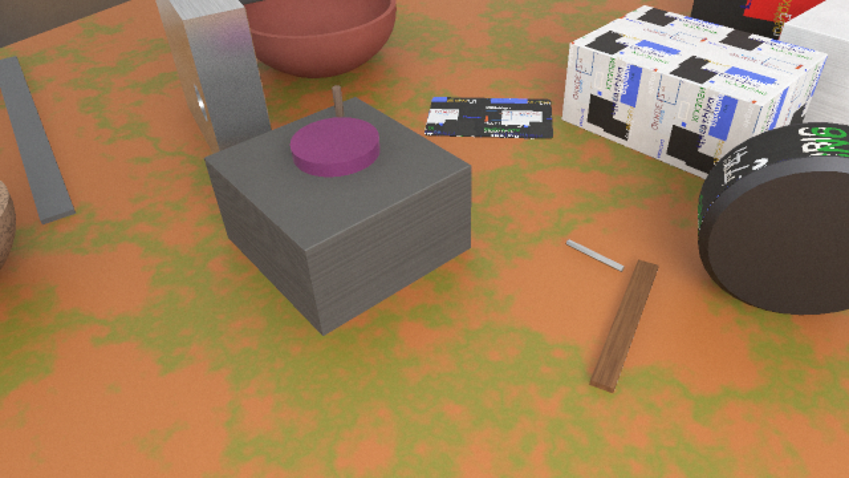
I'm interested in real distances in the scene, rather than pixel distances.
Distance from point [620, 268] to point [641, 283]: 14 millimeters
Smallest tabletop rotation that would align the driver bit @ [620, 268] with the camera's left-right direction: 43 deg
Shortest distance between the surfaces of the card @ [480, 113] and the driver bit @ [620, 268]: 106 millimeters
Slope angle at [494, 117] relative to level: 0 deg
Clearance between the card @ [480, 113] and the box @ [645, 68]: 6 millimeters
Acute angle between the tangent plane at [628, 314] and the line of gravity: 90 deg
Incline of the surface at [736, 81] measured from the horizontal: 0 deg
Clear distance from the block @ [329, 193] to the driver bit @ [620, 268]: 50 millimeters
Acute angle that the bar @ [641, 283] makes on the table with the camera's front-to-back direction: 30 deg
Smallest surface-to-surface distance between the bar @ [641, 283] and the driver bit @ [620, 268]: 5 millimeters
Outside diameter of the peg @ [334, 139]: 44 millimeters
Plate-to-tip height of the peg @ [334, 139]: 8 millimeters
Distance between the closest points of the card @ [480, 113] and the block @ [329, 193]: 58 millimeters
